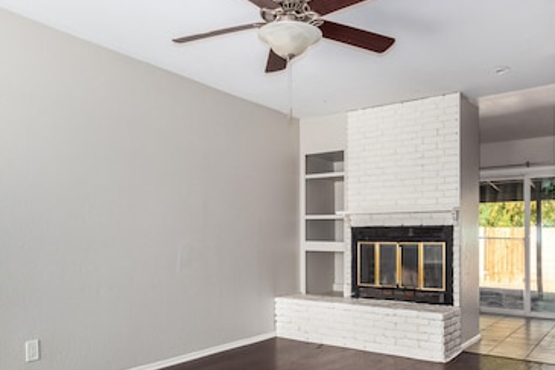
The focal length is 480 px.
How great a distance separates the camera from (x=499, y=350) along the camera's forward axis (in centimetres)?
472

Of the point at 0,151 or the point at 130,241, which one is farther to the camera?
the point at 130,241

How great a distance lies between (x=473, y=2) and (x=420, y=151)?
2.17m

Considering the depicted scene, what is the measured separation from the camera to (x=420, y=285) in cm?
508

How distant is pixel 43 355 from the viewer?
3.13 metres

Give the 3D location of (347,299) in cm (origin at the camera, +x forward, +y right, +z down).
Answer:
(526, 76, 126)

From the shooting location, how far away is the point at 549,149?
7019mm

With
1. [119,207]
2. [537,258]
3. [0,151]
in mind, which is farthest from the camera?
[537,258]

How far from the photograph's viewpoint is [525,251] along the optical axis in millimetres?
6911

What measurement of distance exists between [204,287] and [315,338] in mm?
1408

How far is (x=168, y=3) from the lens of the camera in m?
3.06

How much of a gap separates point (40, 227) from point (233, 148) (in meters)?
2.21

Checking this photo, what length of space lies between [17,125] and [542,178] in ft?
21.7

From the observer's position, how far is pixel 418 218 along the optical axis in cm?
516

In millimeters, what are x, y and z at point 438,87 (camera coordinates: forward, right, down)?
(4818, 1526, -909)

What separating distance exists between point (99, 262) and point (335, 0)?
2.45 meters

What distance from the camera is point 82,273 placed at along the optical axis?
3426mm

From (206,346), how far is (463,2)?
3.44 metres

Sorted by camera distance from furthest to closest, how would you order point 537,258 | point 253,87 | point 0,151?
point 537,258
point 253,87
point 0,151

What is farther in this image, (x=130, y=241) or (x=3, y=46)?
(x=130, y=241)

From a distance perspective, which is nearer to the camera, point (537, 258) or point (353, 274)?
point (353, 274)

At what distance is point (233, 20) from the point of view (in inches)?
129

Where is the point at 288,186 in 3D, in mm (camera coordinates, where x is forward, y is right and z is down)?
(5736, 116, 33)
